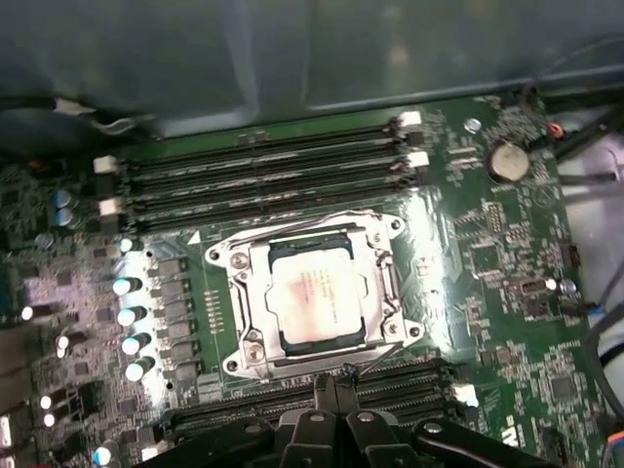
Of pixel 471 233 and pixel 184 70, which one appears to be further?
pixel 471 233

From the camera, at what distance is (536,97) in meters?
0.211

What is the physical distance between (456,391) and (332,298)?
74 millimetres

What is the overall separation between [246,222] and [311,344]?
0.070m

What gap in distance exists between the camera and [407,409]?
19.4 cm

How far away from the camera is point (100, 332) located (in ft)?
0.628

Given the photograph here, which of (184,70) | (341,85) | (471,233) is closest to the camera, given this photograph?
(184,70)

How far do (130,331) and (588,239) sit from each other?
261 millimetres

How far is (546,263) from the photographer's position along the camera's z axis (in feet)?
0.685

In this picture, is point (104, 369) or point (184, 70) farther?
point (104, 369)

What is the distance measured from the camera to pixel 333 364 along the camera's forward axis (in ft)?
0.647

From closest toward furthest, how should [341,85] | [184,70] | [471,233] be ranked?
[184,70] → [341,85] → [471,233]

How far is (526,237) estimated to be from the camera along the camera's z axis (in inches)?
8.23

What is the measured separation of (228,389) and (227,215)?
0.087 metres

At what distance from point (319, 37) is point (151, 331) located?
0.155 metres

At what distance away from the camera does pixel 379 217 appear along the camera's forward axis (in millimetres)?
199

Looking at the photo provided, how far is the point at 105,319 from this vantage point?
191 millimetres

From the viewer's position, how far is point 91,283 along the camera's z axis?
193mm

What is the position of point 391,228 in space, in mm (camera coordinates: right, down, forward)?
(42, -6, 203)

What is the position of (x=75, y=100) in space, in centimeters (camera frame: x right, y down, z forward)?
(-9.5, -5.6, 15.5)

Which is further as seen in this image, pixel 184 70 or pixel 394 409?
pixel 394 409

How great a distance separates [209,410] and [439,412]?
0.377 feet

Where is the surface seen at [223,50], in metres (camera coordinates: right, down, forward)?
(-0.031, -0.067, 0.135)
